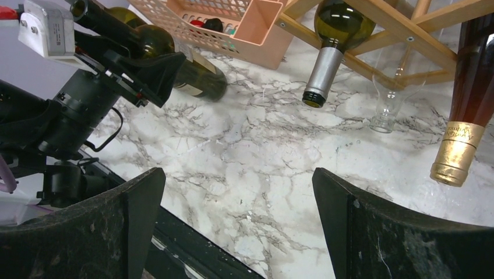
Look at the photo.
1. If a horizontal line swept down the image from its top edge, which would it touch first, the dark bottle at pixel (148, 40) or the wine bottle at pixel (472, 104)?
the dark bottle
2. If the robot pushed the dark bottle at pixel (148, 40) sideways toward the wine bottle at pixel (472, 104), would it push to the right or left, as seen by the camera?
right
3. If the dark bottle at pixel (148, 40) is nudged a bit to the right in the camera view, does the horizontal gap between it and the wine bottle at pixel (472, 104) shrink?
yes
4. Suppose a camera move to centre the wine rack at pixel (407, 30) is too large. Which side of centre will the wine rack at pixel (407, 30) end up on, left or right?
left
